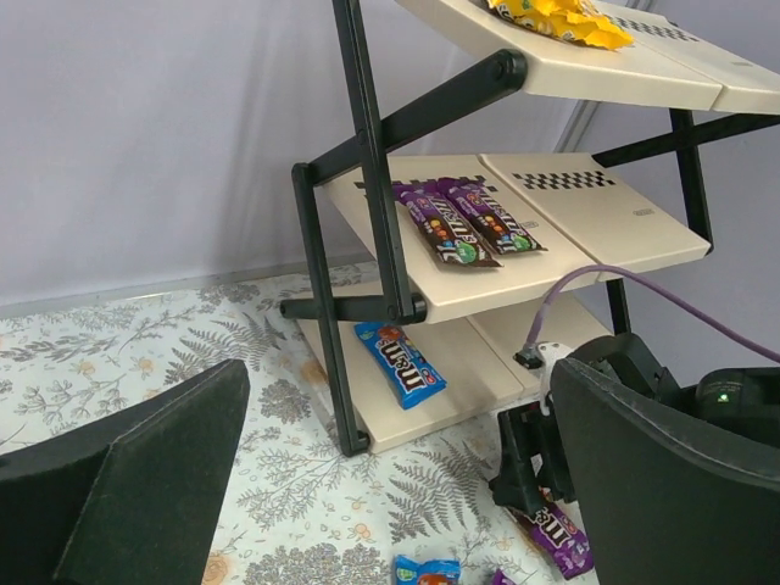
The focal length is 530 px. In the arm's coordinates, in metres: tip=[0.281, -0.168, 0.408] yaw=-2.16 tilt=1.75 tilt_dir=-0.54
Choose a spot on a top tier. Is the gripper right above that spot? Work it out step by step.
Top tier: at (674, 72)
Going straight down, the gripper lands: below the picture
Error right in the picture ≈ 0.210 m
Error up in the picture ≈ 0.334 m
Picture right, in the arm's axes = (cos(yaw), sin(yaw)) = (cos(-2.16), sin(-2.16)) = (-0.556, -0.831)
Picture up, in the arm's axes = (-sin(yaw), cos(yaw)) = (0.831, -0.556)
Move = error right × picture right + error up × picture up = 0.210 × (-0.556, -0.831) + 0.334 × (0.831, -0.556) = (0.161, -0.360) m
Target = tip + move = (0.281, -0.168) + (0.161, -0.360) = (0.442, -0.528) m
Length of the move = √(0.161² + (-0.360)²) = 0.394 m
Lined up (within 0.02 m)? 0.394 ≥ 0.02, so no
